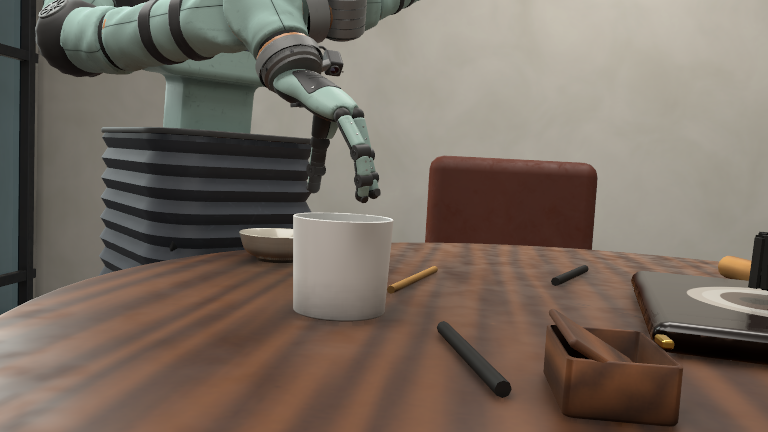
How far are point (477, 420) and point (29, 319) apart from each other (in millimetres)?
403

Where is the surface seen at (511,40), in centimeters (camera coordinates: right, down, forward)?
(61.1, -84.1, 310.3)

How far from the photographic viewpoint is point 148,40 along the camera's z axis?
0.682m

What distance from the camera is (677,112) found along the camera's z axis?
304.9 cm

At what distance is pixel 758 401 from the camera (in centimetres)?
44.9

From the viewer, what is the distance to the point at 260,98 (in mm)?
3248

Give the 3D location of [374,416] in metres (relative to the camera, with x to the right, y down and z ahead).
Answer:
(-0.006, 0.119, 0.386)

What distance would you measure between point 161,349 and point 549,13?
116.19 inches

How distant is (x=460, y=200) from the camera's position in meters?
2.005

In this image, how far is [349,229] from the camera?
0.599 meters

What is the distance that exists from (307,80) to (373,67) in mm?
2654

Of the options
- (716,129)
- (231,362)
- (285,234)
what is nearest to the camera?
(231,362)

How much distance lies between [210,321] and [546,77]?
2.786 metres

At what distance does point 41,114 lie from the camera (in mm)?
3373

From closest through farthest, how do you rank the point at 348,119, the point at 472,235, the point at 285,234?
the point at 348,119 < the point at 285,234 < the point at 472,235

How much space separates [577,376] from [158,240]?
82.6cm

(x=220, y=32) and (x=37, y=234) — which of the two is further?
(x=37, y=234)

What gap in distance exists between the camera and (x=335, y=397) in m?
0.414

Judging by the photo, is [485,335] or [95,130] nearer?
[485,335]

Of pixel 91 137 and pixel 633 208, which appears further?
pixel 91 137

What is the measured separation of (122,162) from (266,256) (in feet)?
1.358

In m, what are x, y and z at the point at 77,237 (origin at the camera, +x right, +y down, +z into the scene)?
(-1.610, 0.113, 3.402)

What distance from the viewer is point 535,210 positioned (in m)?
1.984
